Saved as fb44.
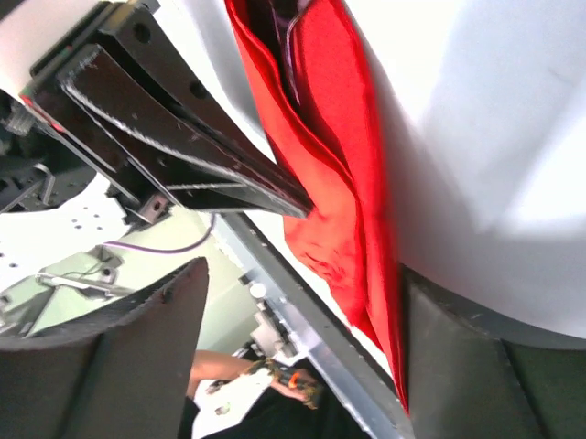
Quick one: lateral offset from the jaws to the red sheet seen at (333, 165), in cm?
1.6 right
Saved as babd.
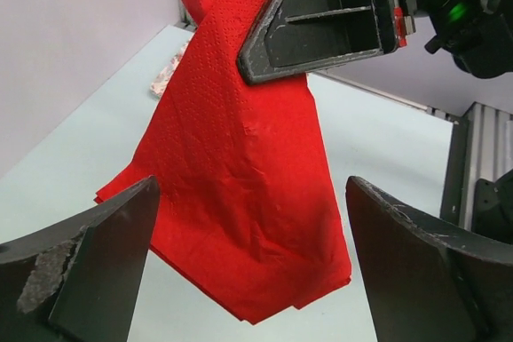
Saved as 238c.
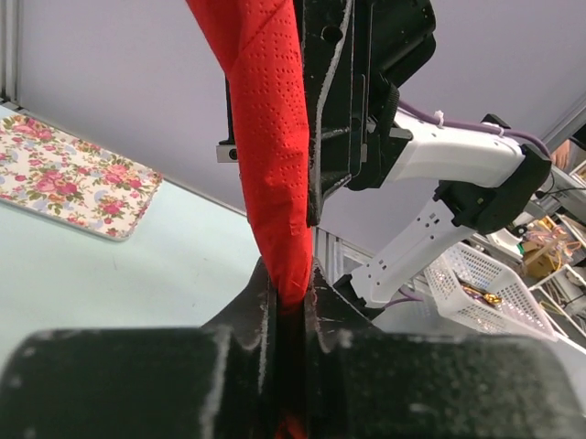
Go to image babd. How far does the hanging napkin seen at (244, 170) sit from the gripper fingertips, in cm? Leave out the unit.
1.0
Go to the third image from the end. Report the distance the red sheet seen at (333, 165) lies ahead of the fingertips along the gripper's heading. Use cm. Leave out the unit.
2.6
